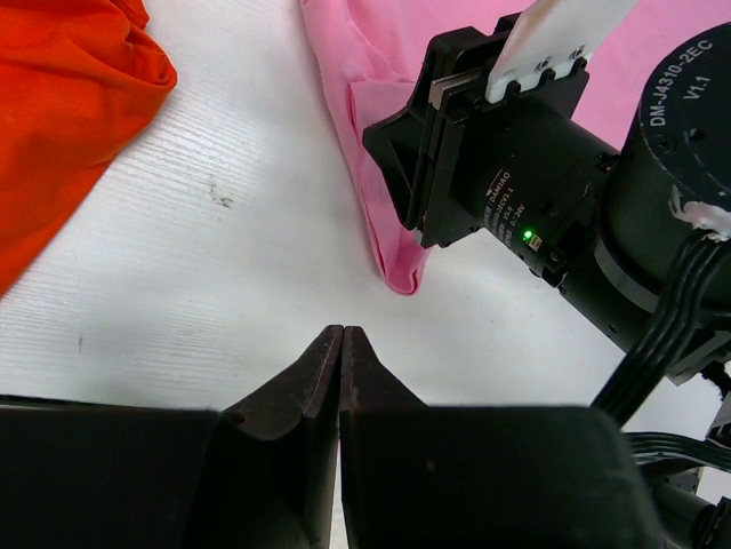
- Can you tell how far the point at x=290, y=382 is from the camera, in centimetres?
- 9.3 cm
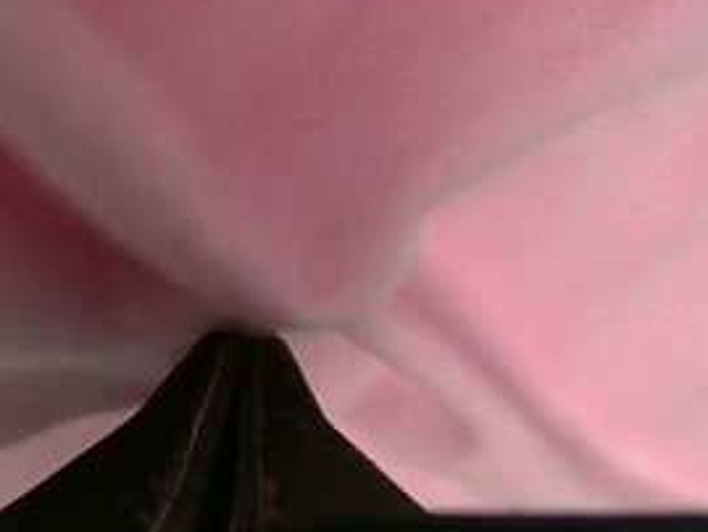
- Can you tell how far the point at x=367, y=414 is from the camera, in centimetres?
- 17.7 cm
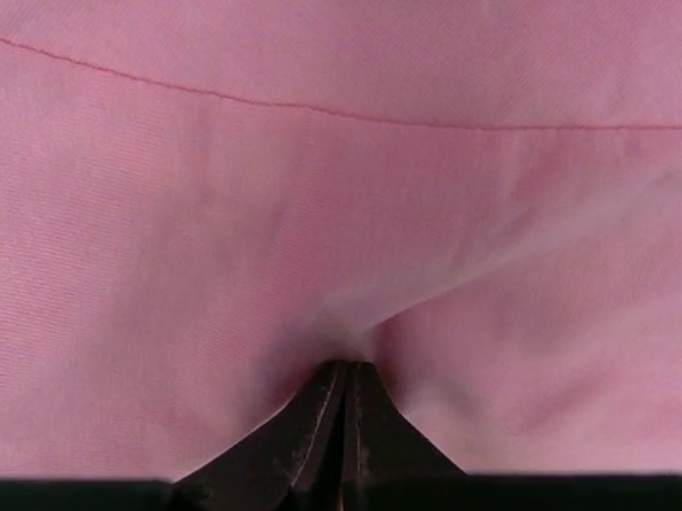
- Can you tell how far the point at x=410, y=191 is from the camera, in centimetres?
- 12.7 cm
